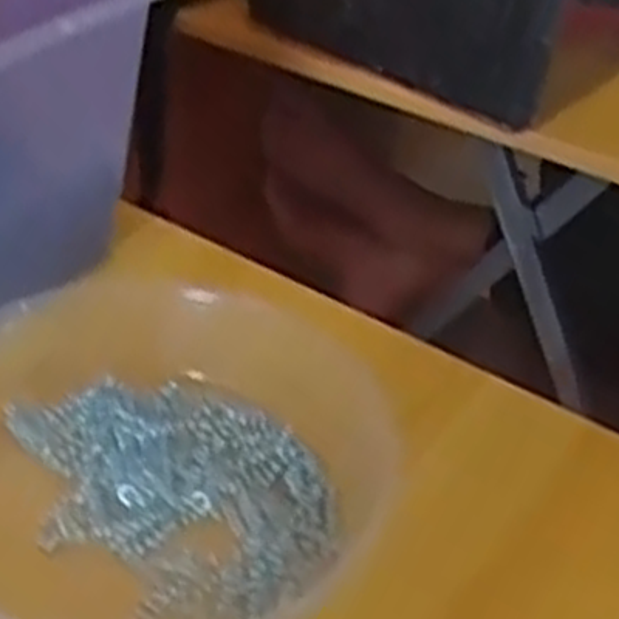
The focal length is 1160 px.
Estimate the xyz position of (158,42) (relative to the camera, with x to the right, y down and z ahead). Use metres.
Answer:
(-0.119, -0.210, 0.931)

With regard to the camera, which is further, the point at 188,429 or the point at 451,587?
the point at 451,587

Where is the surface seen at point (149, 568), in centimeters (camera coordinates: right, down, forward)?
(-6.0, 9.6, 42.5)

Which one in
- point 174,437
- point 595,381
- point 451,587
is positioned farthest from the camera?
point 595,381

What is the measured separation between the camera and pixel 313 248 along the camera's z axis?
1.233 m

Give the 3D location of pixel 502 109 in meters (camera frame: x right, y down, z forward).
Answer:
(0.135, -0.140, 0.828)

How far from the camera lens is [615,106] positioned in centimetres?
82.1

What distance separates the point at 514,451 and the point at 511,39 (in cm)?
34.2

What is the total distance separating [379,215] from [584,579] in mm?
702

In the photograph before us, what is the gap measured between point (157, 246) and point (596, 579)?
0.889 ft

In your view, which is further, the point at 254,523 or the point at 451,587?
the point at 451,587

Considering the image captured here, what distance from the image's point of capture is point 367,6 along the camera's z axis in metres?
0.837

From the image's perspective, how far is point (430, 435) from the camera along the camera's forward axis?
1.785 feet

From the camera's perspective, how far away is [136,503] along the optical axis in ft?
1.459

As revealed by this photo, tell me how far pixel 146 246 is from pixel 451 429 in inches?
7.22

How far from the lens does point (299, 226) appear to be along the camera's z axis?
1.228 metres

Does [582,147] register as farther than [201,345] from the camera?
Yes

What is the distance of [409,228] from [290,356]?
68.3cm

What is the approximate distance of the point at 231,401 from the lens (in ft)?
1.635

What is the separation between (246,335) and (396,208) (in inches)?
28.32

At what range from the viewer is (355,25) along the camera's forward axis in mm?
860

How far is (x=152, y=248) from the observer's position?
598mm

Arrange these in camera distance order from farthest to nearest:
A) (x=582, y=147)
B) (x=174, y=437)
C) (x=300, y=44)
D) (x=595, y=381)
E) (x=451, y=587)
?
(x=595, y=381) > (x=300, y=44) > (x=582, y=147) > (x=451, y=587) > (x=174, y=437)
